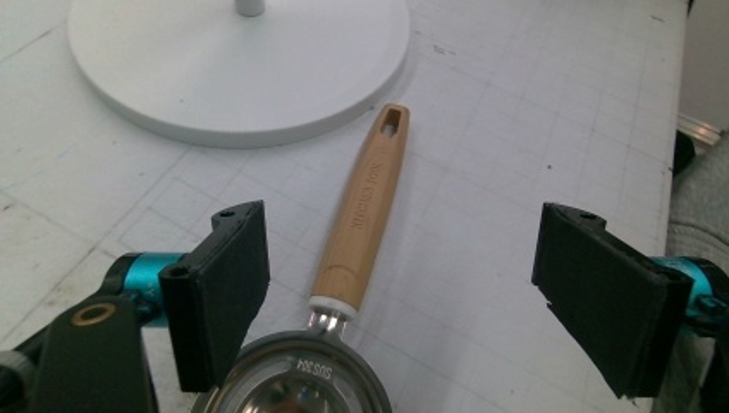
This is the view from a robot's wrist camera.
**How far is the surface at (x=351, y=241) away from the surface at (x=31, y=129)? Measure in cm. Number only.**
17.9

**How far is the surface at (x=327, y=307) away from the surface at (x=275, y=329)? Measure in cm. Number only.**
2.8

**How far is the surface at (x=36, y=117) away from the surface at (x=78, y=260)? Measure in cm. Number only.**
9.1

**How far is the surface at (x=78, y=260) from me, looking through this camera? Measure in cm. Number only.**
16.3

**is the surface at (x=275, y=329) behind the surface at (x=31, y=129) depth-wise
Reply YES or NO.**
NO

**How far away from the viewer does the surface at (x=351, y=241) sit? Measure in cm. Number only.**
16.0

